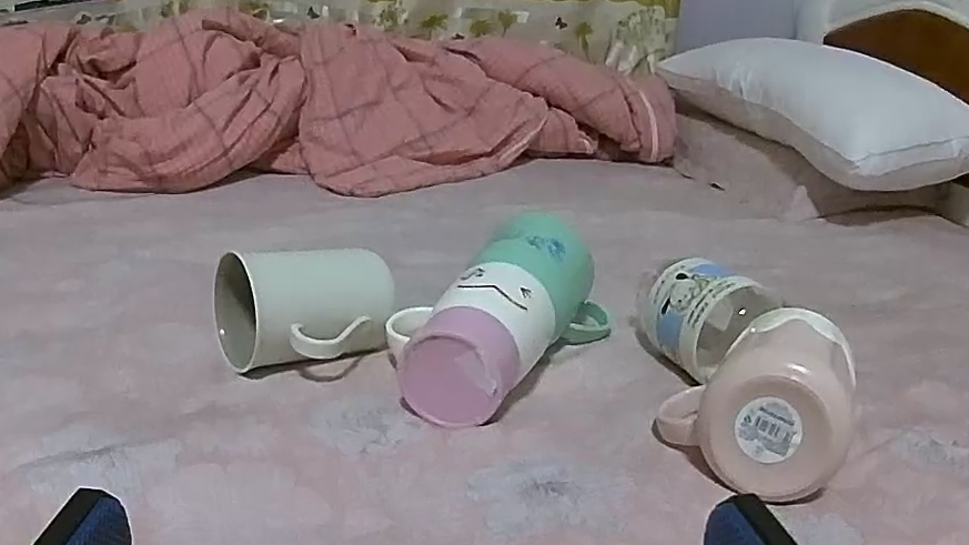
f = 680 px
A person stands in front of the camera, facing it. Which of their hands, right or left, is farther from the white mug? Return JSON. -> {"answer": "left"}
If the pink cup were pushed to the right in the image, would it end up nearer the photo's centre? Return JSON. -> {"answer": "no"}
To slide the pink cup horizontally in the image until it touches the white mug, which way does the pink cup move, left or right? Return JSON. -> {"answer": "left"}
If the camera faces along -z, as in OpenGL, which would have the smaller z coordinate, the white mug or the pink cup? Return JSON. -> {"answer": "the white mug"}
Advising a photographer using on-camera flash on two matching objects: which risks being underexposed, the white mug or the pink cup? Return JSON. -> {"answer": "the white mug"}
